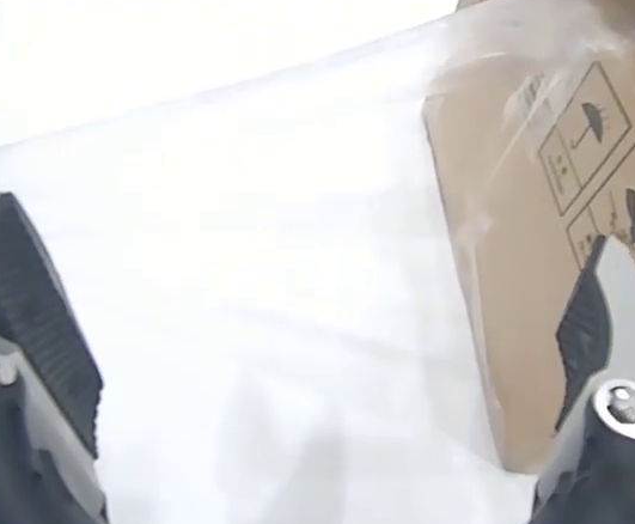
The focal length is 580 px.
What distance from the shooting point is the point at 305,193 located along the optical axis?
1.110 feet

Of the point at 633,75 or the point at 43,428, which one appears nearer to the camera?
the point at 43,428

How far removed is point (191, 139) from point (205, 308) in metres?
0.118

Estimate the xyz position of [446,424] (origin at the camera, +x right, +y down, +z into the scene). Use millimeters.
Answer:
(61, 76, 275)

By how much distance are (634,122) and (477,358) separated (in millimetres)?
152

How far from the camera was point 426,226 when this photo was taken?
13.17 inches

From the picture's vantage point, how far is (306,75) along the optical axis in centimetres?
38.5

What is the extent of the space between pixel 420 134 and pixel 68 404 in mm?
315

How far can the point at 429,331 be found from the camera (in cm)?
29.9

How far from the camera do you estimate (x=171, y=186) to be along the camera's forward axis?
330 millimetres

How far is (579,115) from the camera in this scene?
0.203m

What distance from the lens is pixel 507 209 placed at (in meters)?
0.261

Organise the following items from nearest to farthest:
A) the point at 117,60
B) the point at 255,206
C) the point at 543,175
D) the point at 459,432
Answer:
the point at 543,175 < the point at 459,432 < the point at 255,206 < the point at 117,60

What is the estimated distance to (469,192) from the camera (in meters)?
0.308

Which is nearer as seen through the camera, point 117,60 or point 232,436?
point 232,436

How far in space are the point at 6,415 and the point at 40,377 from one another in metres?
0.016

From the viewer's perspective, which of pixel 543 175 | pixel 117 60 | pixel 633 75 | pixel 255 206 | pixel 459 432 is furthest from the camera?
pixel 117 60

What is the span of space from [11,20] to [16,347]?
39.5cm

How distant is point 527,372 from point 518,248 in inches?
2.06

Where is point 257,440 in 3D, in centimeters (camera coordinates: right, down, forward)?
(-2.6, 8.0, 26.1)

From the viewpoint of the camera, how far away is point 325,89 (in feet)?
1.256

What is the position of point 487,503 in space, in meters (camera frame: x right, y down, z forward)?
(0.075, 0.106, 0.258)

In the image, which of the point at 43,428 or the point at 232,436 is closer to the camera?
the point at 43,428
